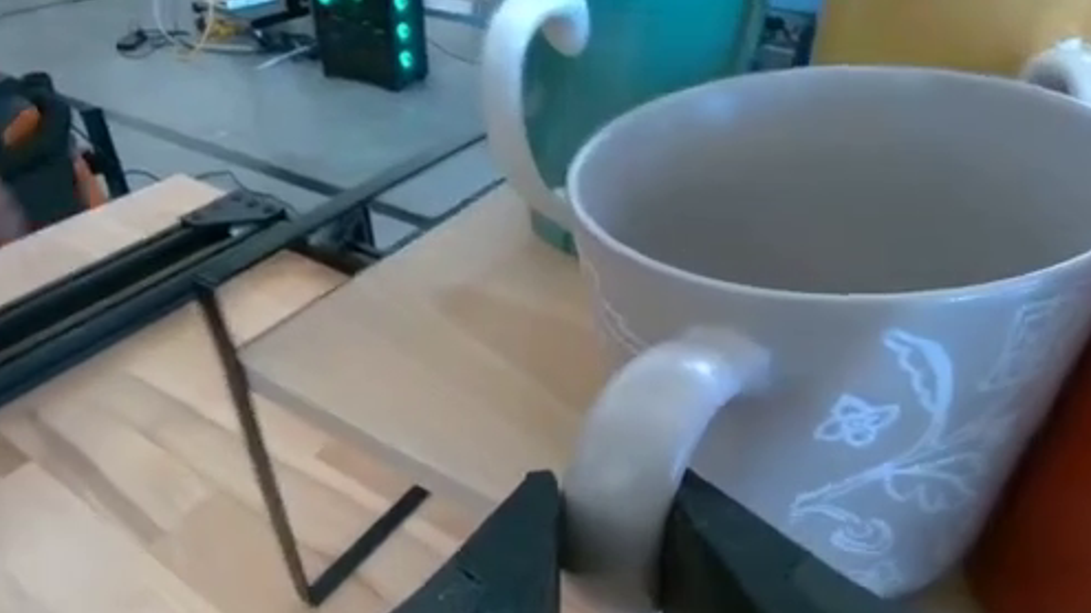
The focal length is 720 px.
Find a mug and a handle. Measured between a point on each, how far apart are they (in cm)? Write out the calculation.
Mug: pixel (862, 228), depth: about 18.8 cm
Handle: pixel (671, 391), depth: about 10.1 cm
Offset across the image: about 8.0 cm
Depth offset = 18.8 - 10.1 = 8.7 cm
Distance = sqrt(offset across the image^2 + depth offset^2) = sqrt(8.0^2 + 8.7^2) = 11.8 cm
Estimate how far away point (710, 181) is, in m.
0.19
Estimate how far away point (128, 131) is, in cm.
282.6
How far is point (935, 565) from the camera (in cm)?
15.7
